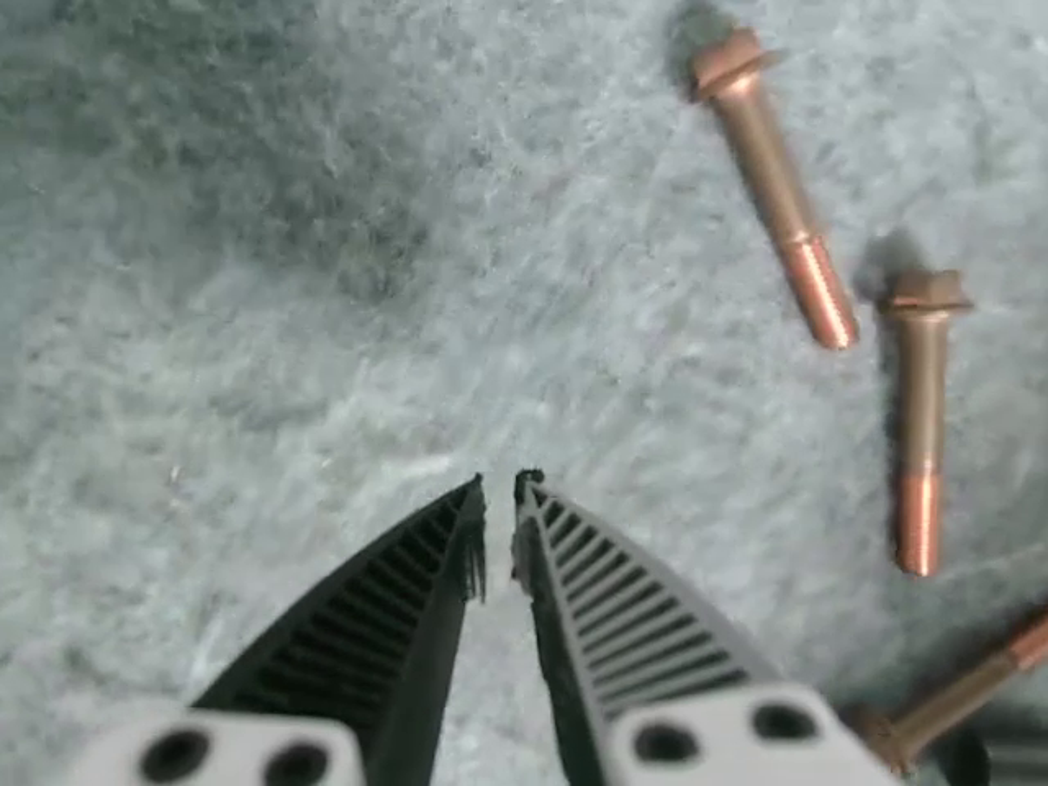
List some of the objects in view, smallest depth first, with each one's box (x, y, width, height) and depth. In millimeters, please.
copper bolt: [693, 28, 165, 322], 158 mm
copper bolt: [886, 270, 87, 306], 170 mm
copper bolt: [855, 614, 193, 161], 180 mm

